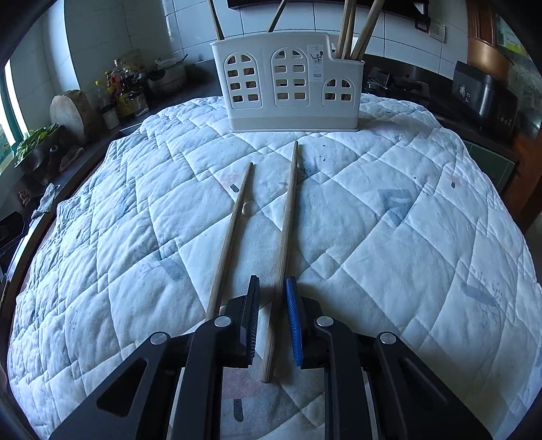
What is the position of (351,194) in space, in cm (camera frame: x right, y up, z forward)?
(7.3, 3.3, 17.8)

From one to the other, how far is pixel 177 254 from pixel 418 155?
0.303 metres

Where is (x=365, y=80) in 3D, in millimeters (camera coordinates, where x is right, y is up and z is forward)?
(389, 610, 621)

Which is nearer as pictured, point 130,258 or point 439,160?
point 130,258

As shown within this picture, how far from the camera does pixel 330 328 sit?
0.075 metres

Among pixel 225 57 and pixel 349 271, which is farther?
pixel 225 57

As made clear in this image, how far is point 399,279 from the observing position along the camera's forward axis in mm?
122

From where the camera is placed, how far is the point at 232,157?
0.767 ft

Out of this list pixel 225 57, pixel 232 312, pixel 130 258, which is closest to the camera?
pixel 232 312

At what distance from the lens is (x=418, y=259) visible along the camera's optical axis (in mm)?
128

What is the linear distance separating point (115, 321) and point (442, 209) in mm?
308

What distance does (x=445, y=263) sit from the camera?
12.2cm

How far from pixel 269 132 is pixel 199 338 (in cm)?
26.8

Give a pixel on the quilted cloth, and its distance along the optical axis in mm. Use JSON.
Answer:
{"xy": [407, 237], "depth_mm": 142}

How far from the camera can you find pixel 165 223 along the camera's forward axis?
0.177 m

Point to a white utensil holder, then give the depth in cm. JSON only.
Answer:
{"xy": [291, 81], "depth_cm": 21.1}

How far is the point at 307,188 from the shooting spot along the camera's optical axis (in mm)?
187

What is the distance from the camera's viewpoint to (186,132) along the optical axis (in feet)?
1.027

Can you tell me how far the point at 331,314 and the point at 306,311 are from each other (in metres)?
0.033
